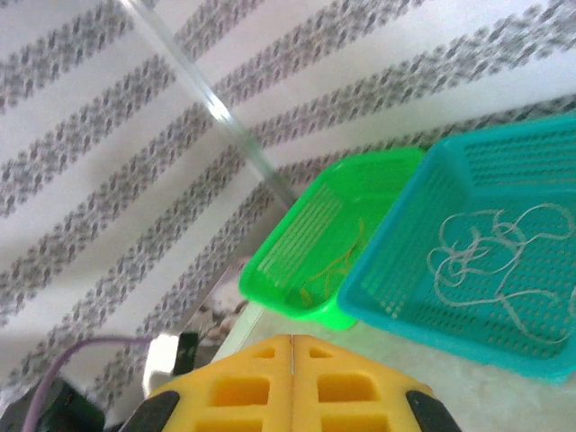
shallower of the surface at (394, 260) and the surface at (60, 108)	the surface at (394, 260)
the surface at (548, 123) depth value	0.460 meters
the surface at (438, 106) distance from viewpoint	0.594 meters
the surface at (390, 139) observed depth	0.703 meters
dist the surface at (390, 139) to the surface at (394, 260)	0.296 meters
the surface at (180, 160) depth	0.852 meters
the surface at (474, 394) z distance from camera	0.381 meters
